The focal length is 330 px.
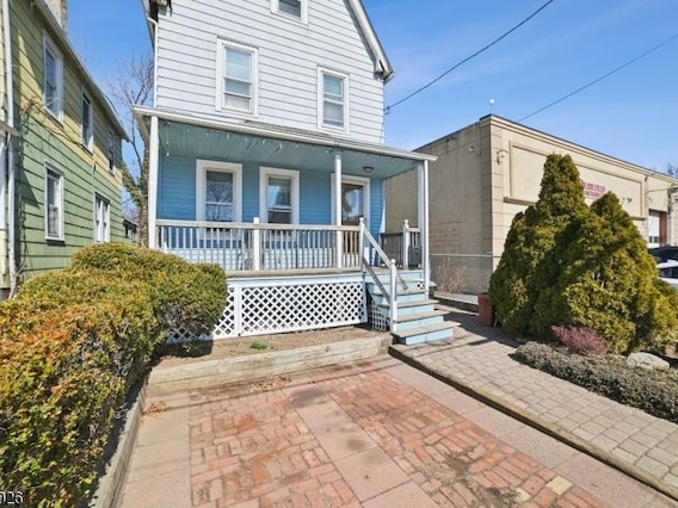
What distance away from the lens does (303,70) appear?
9106 mm

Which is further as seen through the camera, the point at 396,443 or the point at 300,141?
the point at 300,141

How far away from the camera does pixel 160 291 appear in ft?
14.9

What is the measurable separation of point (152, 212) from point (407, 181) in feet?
33.0

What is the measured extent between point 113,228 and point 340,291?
1052 cm

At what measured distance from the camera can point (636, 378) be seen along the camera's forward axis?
4138 millimetres

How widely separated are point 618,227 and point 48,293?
8128mm

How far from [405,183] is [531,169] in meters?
4.53

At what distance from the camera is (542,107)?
504 inches

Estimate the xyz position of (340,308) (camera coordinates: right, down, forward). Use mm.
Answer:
(40, 1158, 7008)

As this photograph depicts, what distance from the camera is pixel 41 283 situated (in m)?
3.64

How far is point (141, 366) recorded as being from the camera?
3.93m

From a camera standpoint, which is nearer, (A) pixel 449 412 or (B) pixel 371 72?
(A) pixel 449 412

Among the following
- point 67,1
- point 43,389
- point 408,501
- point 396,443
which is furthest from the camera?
point 67,1

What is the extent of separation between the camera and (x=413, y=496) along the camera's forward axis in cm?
255

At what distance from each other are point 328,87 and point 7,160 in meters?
7.39

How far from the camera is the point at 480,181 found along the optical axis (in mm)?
10530

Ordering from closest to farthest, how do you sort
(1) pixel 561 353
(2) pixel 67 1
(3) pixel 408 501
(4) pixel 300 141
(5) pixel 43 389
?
(5) pixel 43 389, (3) pixel 408 501, (1) pixel 561 353, (4) pixel 300 141, (2) pixel 67 1

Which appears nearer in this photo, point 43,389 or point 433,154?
point 43,389

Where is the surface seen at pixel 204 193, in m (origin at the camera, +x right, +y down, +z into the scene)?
(-3.26, -1.46, 8.00)

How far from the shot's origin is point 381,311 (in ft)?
22.0

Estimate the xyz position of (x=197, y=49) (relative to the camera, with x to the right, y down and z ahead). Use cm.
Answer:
(-341, -493, 794)

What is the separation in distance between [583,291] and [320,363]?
14.9ft
